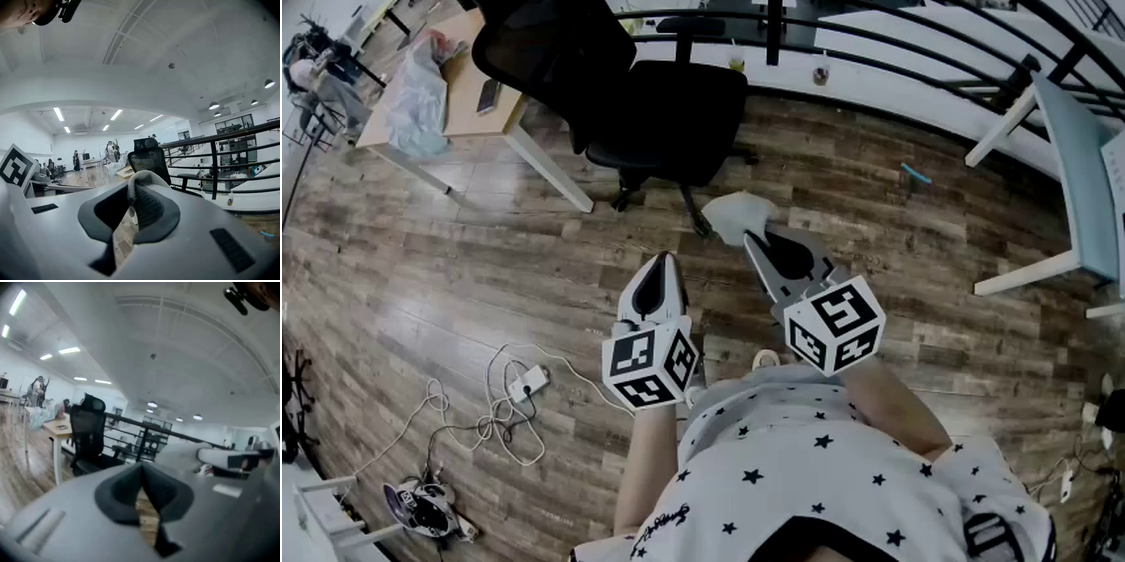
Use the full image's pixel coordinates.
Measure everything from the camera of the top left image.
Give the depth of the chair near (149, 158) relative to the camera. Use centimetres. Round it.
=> The camera is 101 cm from the chair near (149, 158).
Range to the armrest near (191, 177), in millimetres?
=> 769 mm from the camera.
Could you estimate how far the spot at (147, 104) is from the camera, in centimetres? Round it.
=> 237 cm from the camera.
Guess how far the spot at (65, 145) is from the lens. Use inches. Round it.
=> The depth is 159 in.
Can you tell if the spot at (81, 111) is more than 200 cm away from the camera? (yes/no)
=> Yes
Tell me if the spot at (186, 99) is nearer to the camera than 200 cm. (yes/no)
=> No
